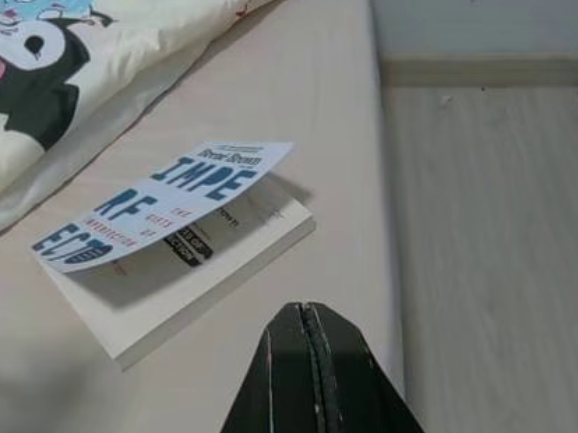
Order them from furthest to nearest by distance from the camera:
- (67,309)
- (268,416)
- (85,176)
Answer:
1. (85,176)
2. (67,309)
3. (268,416)

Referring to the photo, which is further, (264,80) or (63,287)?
(264,80)

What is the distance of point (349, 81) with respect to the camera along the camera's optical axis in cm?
61.7

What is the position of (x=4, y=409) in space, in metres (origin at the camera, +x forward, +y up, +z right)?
(0.391, -0.137, -0.202)

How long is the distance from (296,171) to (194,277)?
14.6 centimetres

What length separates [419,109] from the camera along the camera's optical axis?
117.7 cm

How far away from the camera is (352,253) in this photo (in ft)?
1.579

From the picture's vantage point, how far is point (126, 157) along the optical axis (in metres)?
0.552

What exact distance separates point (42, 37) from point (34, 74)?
5.3 cm

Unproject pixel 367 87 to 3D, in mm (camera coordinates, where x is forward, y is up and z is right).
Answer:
(613, 132, 81)

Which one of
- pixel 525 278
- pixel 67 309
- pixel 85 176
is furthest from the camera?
pixel 525 278

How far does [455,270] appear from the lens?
0.934 meters

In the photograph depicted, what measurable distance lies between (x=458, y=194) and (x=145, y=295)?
72.2 centimetres

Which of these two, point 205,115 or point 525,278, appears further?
point 525,278

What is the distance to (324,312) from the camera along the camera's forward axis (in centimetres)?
9.9

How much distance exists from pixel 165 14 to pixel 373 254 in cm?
33.6

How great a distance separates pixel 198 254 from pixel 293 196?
10.5 cm

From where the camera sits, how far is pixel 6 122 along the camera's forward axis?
50.3 cm

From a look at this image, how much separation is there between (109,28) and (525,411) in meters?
0.713

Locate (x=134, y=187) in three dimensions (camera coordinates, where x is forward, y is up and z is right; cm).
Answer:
(51.6, 2.5, -14.0)

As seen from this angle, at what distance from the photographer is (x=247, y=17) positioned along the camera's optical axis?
2.287ft

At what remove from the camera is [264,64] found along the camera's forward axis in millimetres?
640

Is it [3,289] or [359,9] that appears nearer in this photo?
[3,289]
